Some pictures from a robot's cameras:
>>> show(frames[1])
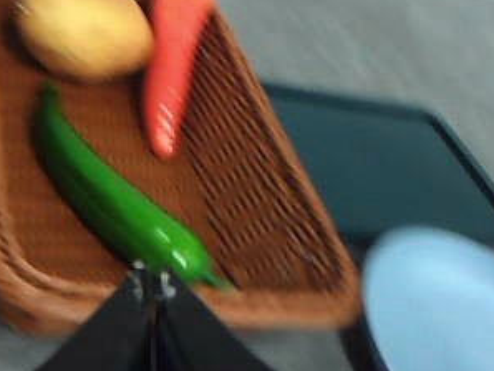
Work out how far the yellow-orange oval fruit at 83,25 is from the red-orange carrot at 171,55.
6.4 cm
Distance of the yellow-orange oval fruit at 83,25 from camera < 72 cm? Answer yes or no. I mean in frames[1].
yes
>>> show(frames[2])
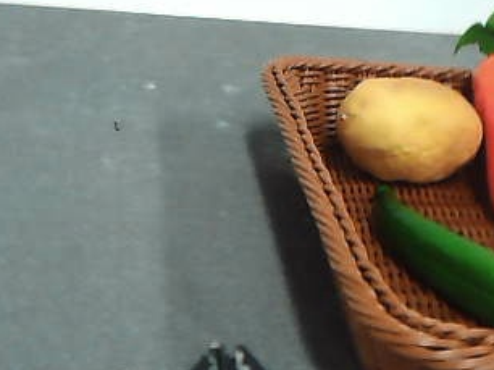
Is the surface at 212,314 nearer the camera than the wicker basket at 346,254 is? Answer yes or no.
no
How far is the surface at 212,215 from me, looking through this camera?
41.4 cm
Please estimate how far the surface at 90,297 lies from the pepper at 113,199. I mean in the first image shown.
9.0 cm
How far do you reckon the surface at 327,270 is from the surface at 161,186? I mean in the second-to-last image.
11.1 cm
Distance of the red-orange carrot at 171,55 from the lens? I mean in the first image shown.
46.9 cm
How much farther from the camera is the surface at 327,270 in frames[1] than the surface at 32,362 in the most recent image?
9.5 cm
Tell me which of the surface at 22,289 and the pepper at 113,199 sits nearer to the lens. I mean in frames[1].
the surface at 22,289
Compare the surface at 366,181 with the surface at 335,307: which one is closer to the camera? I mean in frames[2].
the surface at 335,307
